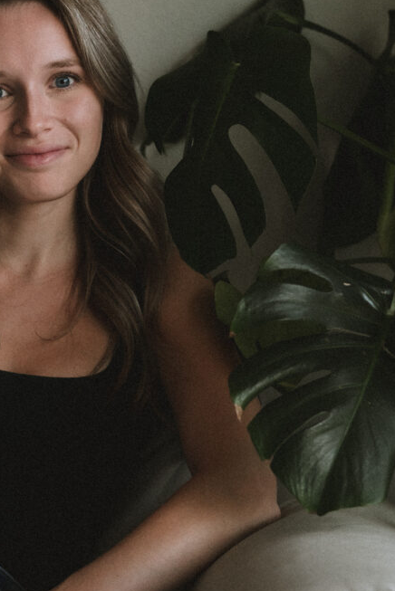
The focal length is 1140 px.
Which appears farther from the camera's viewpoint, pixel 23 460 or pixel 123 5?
pixel 123 5

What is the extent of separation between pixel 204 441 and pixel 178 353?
129mm

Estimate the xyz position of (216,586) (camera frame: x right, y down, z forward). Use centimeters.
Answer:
(2, 28, 109)

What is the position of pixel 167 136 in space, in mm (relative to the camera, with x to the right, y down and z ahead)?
(-41, -212, 1520)

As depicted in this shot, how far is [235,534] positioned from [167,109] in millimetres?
591

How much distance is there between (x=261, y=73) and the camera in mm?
1287

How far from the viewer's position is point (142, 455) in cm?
140

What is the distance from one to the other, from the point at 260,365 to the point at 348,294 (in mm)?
127

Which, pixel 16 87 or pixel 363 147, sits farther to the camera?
pixel 363 147

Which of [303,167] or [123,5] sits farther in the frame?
[123,5]

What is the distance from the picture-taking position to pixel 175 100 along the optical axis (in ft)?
4.88

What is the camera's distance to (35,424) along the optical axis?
1.34m

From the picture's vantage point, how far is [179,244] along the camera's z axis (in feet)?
4.31

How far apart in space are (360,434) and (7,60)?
23.9 inches

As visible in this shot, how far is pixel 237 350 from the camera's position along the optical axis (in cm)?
132

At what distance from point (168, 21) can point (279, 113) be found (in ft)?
0.69

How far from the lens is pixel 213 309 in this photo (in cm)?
137

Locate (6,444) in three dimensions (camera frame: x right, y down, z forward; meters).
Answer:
(-0.22, 0.18, 1.33)

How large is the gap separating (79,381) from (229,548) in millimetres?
299

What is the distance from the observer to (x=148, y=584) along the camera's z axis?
3.77 feet

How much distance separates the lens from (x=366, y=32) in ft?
5.51
